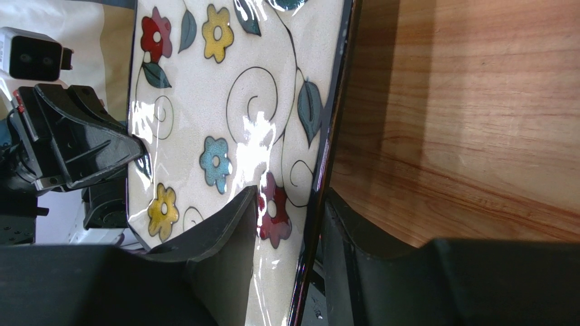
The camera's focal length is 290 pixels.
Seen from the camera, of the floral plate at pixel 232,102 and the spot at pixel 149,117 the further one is the spot at pixel 149,117.
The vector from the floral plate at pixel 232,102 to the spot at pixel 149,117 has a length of 10.6 cm.
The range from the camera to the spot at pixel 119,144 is 25.7 cm.
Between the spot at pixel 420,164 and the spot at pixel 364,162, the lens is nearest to the spot at pixel 420,164.
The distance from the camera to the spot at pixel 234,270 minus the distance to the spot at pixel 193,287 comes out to 3.8 cm.
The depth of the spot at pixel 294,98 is 13.4 cm.
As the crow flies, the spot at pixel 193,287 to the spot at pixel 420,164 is 10.9 cm.
